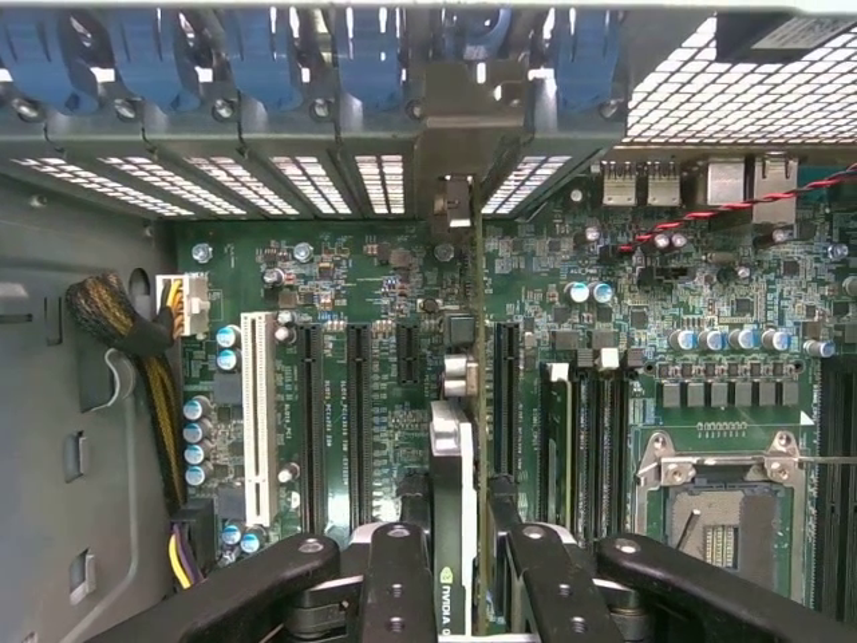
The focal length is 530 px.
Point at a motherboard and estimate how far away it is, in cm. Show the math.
Pixel: (650, 395)
Edges: (181, 356), (821, 398)
Span in the image = √((821 − 181)² + (398 − 356)²) = 641 px
Physical span ≈ 27.6 cm
Depth = focal length × physical span / span in the image = 530 × 27.6 / 641 = 22.8 cm
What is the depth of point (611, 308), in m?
0.224
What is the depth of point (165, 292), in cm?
19.1
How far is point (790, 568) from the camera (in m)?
0.231
